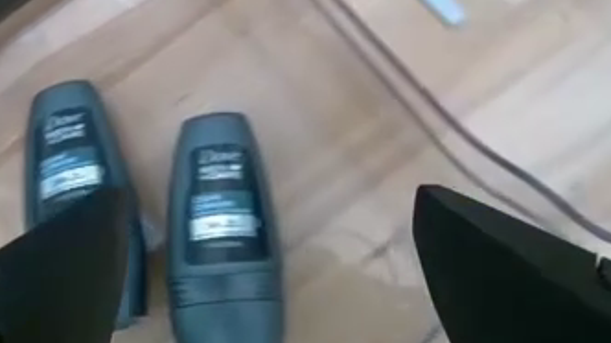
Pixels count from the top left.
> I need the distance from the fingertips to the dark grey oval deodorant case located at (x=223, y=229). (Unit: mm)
about 119 mm
